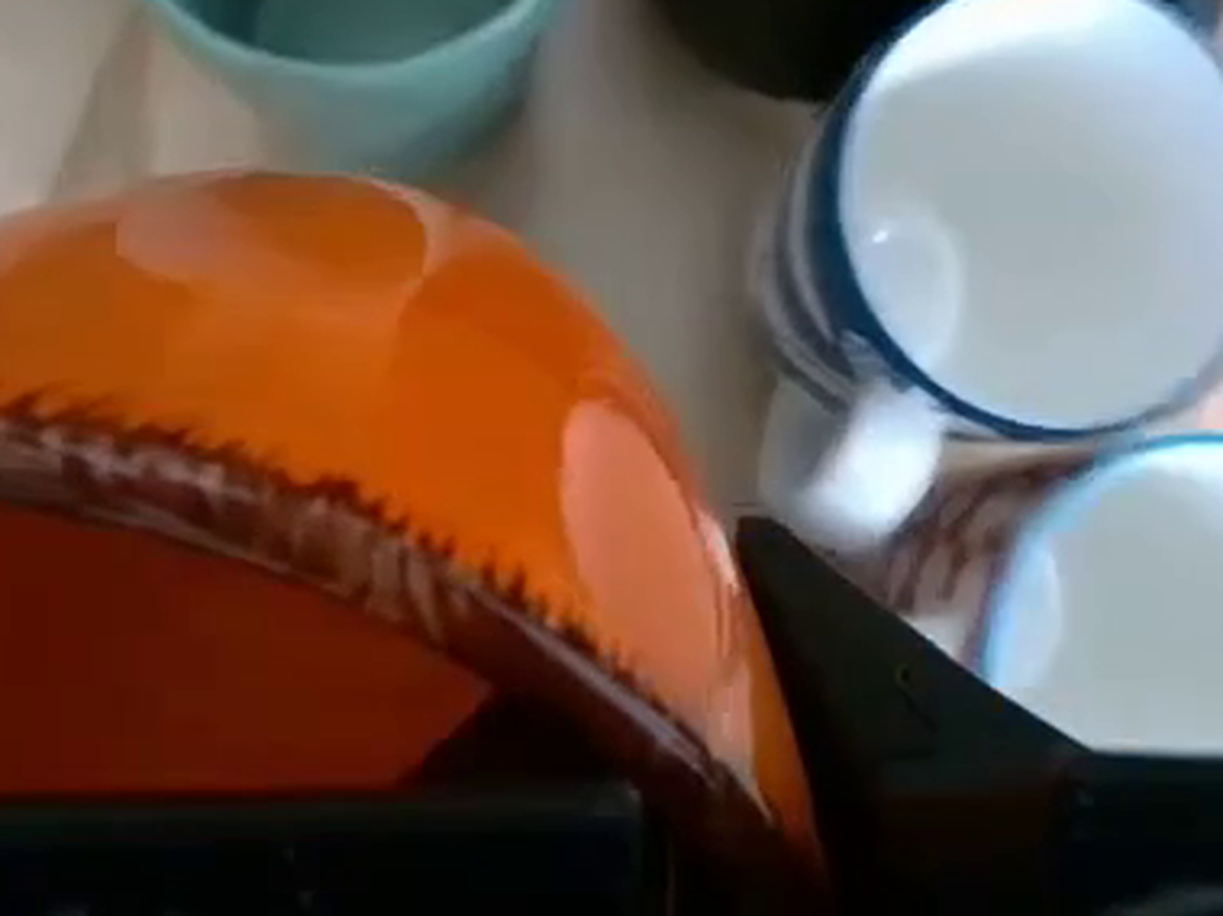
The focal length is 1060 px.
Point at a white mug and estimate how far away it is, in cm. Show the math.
Pixel: (1018, 262)
Edges: (897, 38), (1073, 440)
Size in pixels = sqrt((1073 - 897)**2 + (440 - 38)**2) = 439 px
Actual size ~ 7.5 cm
Distance from the camera = focal length * actual size / size in pixels = 1060 * 7.5 / 439 = 18.1 cm
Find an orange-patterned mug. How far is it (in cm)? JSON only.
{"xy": [172, 488], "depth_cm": 5.6}
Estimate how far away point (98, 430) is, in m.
0.056
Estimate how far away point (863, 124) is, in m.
0.179
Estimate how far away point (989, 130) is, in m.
0.187
